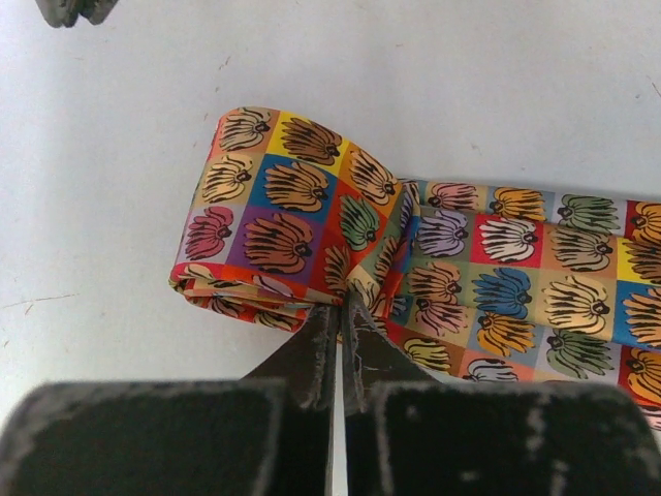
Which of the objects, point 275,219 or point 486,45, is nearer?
point 275,219

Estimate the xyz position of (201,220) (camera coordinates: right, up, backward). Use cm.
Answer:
(-3.8, 0.8, -13.4)

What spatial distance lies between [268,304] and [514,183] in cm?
9.9

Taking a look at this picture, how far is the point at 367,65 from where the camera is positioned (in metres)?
0.197

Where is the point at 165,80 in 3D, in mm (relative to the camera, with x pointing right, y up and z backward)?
(-86, 88, -236)

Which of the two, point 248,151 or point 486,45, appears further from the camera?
point 486,45

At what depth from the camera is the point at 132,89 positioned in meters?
0.242

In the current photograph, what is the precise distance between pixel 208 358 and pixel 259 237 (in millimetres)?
82

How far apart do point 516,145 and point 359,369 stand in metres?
0.121

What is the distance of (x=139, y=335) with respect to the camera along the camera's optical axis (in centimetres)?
19.8

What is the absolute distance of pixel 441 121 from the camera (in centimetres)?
17.8

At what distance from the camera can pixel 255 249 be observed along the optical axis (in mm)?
124

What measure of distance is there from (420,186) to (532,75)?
0.203 ft

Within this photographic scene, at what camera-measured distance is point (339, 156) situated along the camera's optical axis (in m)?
0.141

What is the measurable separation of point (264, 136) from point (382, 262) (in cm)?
5.4

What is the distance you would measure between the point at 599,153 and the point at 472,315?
0.075 meters

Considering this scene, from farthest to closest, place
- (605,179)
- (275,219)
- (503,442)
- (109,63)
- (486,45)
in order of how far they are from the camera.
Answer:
(109,63) > (486,45) > (605,179) > (275,219) > (503,442)

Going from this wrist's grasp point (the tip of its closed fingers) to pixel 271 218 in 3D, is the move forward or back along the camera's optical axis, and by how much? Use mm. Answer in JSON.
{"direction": "back", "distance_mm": 22}

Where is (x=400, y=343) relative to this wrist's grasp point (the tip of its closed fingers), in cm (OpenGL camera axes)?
(2.1, -1.5, -0.4)

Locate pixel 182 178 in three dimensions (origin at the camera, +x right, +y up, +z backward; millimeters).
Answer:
(-70, 33, -214)

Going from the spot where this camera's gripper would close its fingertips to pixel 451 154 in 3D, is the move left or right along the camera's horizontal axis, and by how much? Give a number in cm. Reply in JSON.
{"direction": "right", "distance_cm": 4.4}

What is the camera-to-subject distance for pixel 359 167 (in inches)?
5.65

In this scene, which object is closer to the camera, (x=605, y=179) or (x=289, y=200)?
(x=289, y=200)

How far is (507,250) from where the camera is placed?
145 millimetres

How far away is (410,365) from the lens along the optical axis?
8.6 centimetres

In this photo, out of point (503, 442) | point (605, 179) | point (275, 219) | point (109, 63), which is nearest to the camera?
point (503, 442)

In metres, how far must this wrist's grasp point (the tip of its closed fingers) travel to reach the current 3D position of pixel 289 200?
0.040
